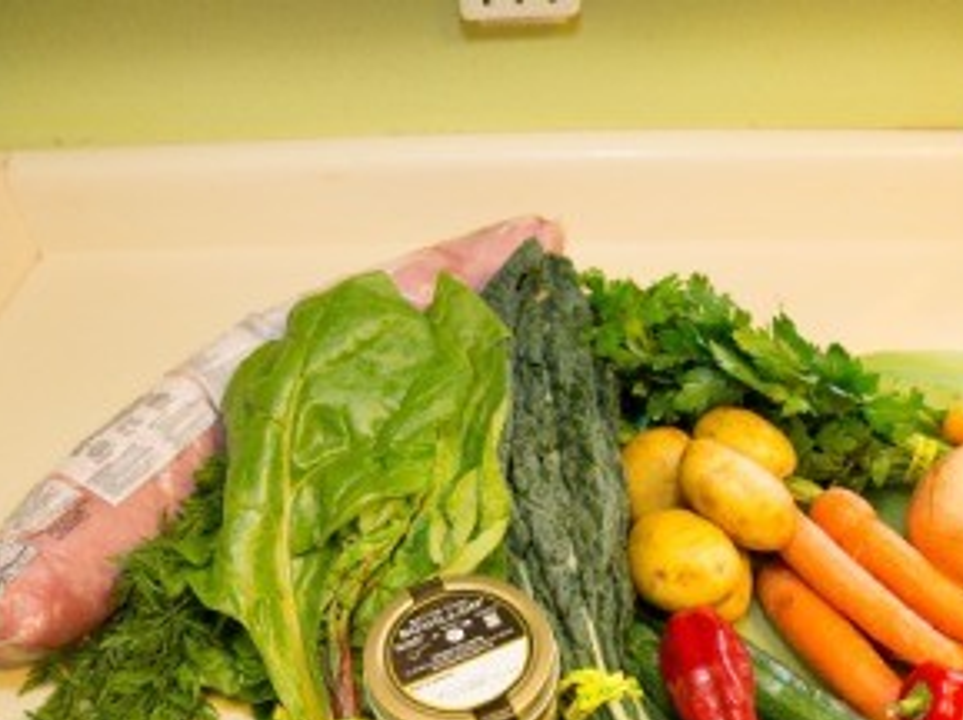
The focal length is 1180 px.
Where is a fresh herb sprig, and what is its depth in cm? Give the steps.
Location: (758, 375)
Edge pixels: (581, 281), (938, 455)
Size in the image = √((938 − 581)² + (455 − 281)²) = 397 px
Physical size ≈ 22.0 cm
Depth = focal length × physical size ÷ size in the image = 1180 × 22.0 ÷ 397 = 65.4 cm
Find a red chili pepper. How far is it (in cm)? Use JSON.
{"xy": [721, 701], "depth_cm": 54.1}
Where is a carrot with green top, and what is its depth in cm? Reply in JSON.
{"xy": [871, 698], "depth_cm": 58.1}
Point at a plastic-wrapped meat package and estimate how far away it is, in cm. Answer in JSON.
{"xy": [148, 471], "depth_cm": 64.1}
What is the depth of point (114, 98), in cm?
84.3
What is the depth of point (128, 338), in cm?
83.1
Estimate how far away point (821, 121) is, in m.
0.838
